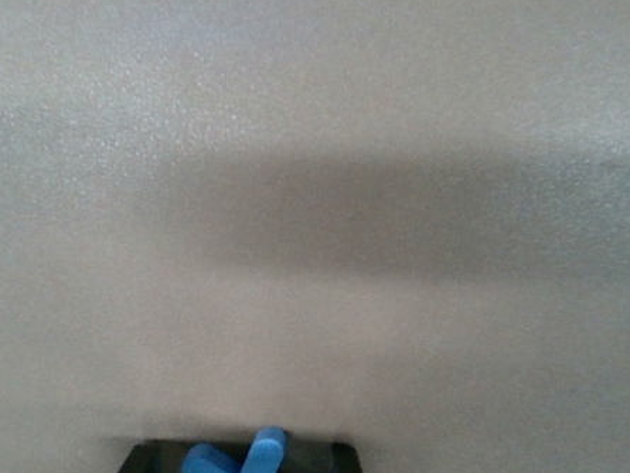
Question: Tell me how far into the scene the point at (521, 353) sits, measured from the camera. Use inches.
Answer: 5.7 inches

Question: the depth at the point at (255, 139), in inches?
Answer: 5.4 inches

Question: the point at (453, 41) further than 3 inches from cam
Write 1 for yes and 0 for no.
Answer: 1

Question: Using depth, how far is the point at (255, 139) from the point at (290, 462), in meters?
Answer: 0.088 meters

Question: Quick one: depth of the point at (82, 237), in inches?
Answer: 5.5 inches

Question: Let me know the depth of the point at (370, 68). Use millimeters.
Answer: 136 millimeters

